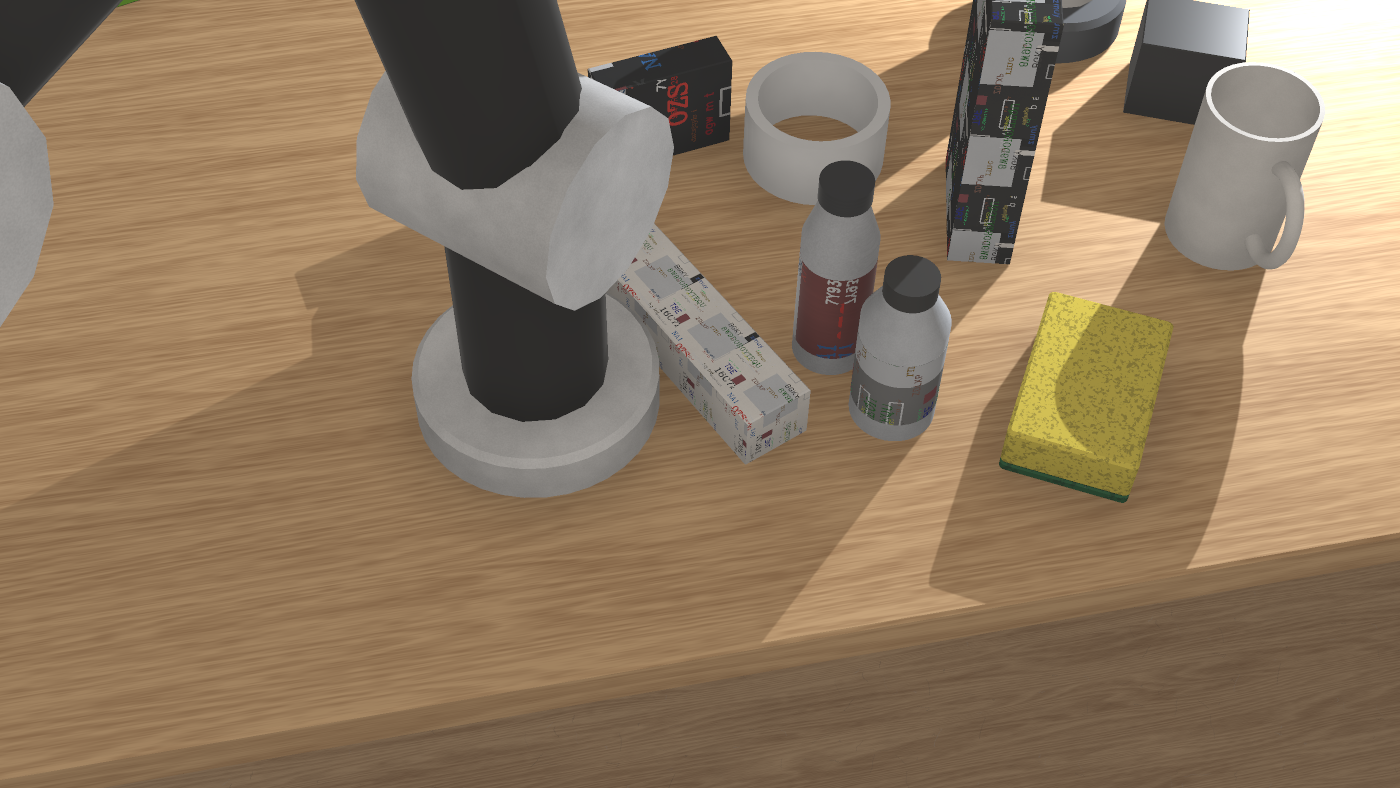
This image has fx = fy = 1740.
Q: Is it the spot at (853, 70) or the spot at (1163, 716) that's closer to the camera?
A: Between the spot at (853, 70) and the spot at (1163, 716), the lens is nearest to the spot at (853, 70).
Q: The spot at (43, 92) is it farther from camera than the spot at (854, 166)? Answer yes or no.
A: yes
Q: Depth estimate for the mug at pixel (1245, 169), please. Use m.
A: Relative to the camera, the mug at pixel (1245, 169) sits at a depth of 1.015 metres.
Q: Can you tell if the box at pixel (713, 351) is closer to the camera than the spot at (632, 183)? Answer yes or no.
A: no
Q: How far is the spot at (390, 329) from where the picture was taken in m?
A: As far as I can tell, the spot at (390, 329) is 1.040 metres from the camera.
Q: camera to the spot at (224, 326) distance pls
Use m.
A: As far as I can tell, the spot at (224, 326) is 1.040 metres from the camera.
